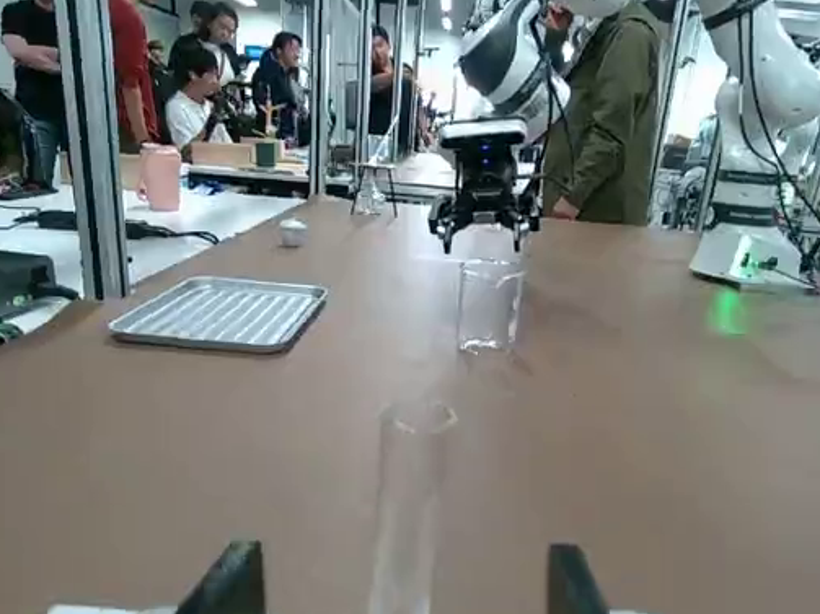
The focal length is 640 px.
1. tool tip to the test tube near x=418, y=429, distance please
A: 5.2 cm B: 3.3 cm
B
